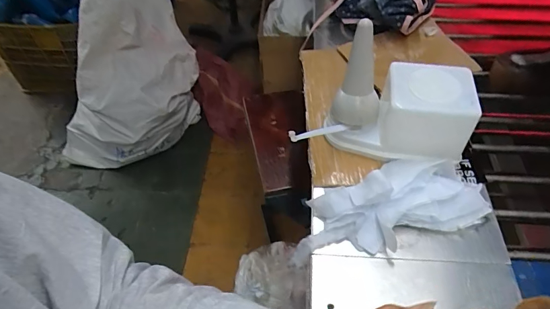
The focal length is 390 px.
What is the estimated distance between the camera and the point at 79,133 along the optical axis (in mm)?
1503

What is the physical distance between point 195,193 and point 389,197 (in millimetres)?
1126

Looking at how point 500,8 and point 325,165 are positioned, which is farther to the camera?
point 500,8

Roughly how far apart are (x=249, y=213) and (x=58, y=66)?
1057 mm

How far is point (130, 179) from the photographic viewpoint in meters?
1.51

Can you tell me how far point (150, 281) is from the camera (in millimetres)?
338

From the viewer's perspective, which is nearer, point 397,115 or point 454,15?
point 397,115

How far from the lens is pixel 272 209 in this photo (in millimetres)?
1399

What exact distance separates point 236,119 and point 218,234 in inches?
21.07

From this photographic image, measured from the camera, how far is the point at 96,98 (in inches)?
54.76

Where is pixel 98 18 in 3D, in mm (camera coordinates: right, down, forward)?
(-559, -431, 1234)

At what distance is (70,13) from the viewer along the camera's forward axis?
4.935 ft

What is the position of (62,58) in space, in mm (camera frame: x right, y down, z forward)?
(-894, -405, 1635)

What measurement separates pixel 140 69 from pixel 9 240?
122.5 centimetres

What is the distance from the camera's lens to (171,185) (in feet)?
4.97

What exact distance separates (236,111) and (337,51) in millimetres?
1012

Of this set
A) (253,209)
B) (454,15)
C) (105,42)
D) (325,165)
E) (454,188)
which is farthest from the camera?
(253,209)

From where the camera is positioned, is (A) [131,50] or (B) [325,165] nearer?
(B) [325,165]

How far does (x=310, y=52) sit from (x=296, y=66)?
0.70m

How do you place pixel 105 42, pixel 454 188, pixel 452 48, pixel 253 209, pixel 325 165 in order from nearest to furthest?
pixel 454 188 → pixel 325 165 → pixel 452 48 → pixel 105 42 → pixel 253 209

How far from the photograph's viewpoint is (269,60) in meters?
1.45

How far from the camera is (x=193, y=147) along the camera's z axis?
5.330 ft

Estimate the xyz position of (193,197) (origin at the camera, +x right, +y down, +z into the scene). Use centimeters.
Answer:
(-31.4, 16.4, 149.5)
